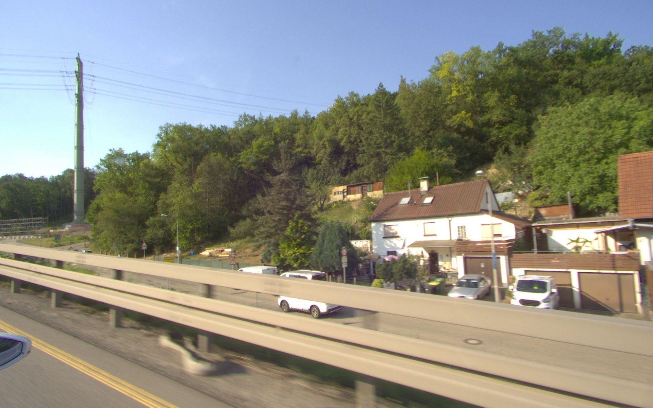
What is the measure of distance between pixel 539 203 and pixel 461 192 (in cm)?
805

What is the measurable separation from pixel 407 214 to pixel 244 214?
137 ft

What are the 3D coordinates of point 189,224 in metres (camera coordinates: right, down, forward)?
(-22.96, 2.31, 55.83)

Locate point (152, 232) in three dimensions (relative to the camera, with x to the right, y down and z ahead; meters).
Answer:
(-30.20, 3.71, 57.72)

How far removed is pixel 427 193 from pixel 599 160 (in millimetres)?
16325

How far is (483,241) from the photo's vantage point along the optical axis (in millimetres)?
27405

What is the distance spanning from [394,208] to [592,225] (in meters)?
15.9

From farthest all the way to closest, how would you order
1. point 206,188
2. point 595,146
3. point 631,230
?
point 206,188
point 595,146
point 631,230

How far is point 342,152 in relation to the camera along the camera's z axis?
70.5 metres

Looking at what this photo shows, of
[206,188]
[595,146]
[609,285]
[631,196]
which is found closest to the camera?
[609,285]

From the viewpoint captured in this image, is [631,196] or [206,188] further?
[206,188]

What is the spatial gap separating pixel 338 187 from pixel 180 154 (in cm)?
3387

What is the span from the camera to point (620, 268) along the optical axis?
64.7 feet

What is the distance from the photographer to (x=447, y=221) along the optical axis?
96.5ft

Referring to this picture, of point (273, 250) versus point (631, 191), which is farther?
point (273, 250)

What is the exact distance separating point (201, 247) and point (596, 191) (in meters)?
52.9

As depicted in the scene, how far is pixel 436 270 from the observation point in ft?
99.3

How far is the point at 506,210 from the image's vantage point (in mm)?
34750

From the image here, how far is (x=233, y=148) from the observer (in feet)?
247

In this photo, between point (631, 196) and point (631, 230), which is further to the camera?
point (631, 230)

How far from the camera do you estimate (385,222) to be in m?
33.5

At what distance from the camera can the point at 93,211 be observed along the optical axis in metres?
69.7

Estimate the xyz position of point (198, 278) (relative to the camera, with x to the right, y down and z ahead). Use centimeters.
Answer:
(-1447, 741, 3776)
